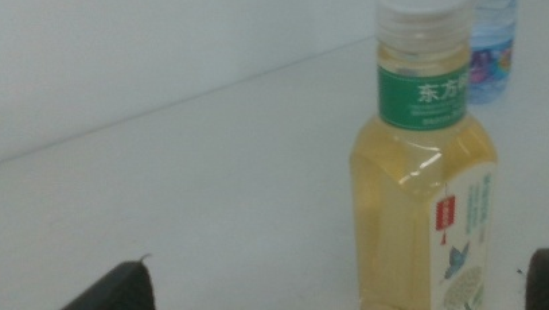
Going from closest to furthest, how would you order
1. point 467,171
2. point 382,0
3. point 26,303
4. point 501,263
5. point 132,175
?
point 382,0 < point 467,171 < point 501,263 < point 26,303 < point 132,175

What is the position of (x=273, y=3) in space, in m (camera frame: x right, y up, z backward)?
(-0.001, 0.156, -0.627)

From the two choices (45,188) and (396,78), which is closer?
(396,78)

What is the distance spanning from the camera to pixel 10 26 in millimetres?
532

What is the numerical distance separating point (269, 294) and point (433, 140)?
7.41 inches

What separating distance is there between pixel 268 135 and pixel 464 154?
312 millimetres

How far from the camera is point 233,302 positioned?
15.67 inches

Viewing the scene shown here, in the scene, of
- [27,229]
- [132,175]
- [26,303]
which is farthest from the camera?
[132,175]

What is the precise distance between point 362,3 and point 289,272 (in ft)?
1.23

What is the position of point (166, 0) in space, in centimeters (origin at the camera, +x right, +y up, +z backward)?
(-10.0, 14.4, -57.7)

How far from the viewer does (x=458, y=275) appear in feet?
0.96

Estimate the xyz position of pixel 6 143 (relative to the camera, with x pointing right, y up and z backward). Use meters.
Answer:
(-0.244, 0.011, -0.584)

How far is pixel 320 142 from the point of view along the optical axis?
0.53 metres

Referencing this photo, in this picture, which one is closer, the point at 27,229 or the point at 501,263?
the point at 501,263

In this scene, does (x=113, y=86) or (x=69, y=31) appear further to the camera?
(x=113, y=86)

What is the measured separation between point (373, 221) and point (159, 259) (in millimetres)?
204

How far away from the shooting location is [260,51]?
65.0cm

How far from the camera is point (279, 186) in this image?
49.2 cm

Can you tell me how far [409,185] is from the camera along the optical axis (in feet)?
0.84

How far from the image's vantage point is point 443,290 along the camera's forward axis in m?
0.29

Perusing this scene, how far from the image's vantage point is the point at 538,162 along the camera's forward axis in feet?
1.52

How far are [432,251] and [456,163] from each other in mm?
44

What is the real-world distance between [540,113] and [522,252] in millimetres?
175
